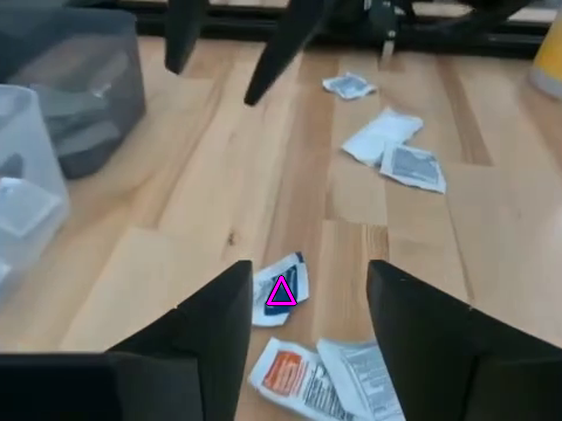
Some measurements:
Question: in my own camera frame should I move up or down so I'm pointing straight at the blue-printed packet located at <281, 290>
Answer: Should be down.

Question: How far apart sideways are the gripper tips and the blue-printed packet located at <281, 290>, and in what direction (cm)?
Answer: For the blue-printed packet located at <281, 290>: 0.8 cm to the left.

